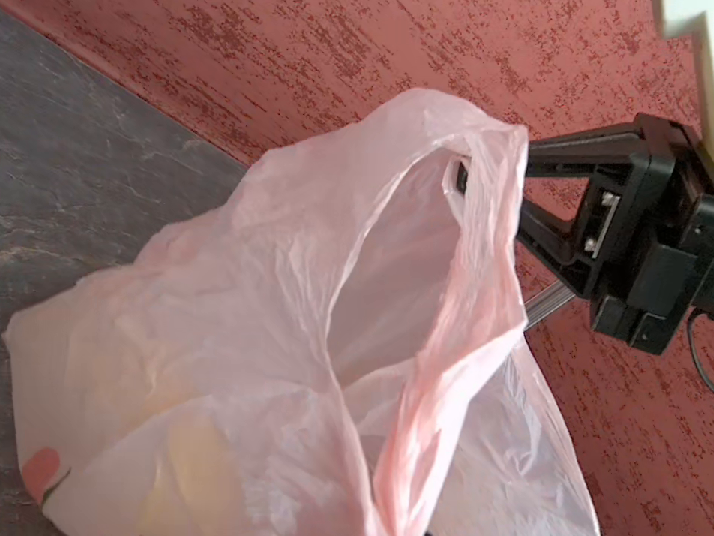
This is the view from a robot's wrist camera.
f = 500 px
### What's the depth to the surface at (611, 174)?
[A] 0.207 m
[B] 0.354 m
A

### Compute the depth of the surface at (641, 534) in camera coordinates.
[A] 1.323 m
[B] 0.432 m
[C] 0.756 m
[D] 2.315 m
C

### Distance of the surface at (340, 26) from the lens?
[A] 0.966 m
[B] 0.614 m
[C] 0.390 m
B

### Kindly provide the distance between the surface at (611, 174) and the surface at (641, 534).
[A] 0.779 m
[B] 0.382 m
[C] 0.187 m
A

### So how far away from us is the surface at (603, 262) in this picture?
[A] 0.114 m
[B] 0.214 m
B

